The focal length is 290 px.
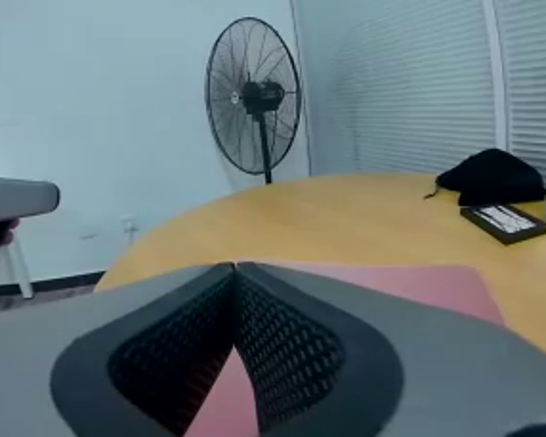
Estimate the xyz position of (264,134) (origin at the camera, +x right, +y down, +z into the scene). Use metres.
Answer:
(-0.038, -0.396, 1.342)

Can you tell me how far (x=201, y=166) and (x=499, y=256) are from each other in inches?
56.41

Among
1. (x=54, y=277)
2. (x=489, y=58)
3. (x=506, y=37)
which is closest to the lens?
(x=506, y=37)

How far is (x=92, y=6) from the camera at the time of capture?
1.04 meters

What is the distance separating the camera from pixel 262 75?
1.22 metres

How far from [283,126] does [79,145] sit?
1072 mm

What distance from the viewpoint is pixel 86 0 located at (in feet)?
3.34

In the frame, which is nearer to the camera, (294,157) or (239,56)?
(239,56)

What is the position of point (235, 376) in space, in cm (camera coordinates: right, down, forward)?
(-3.5, 16.8, 30.4)

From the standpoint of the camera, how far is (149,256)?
0.54 meters

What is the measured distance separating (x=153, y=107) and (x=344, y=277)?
1350mm

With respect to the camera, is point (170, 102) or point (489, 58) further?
point (170, 102)

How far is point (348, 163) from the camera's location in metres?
1.35

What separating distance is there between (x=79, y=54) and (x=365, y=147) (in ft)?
4.91

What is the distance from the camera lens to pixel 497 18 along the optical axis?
0.55 m

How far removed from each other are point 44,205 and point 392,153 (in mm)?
1136

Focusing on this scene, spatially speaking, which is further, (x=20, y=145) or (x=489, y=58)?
(x=20, y=145)

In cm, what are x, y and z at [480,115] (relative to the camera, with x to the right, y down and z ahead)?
(62.0, -26.1, 72.8)

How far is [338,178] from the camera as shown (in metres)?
0.92

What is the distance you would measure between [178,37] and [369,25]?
995 mm

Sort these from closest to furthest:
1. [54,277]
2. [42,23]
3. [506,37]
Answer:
[506,37] → [42,23] → [54,277]

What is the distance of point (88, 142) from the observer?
130.1 cm

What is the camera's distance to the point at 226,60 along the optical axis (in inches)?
45.91
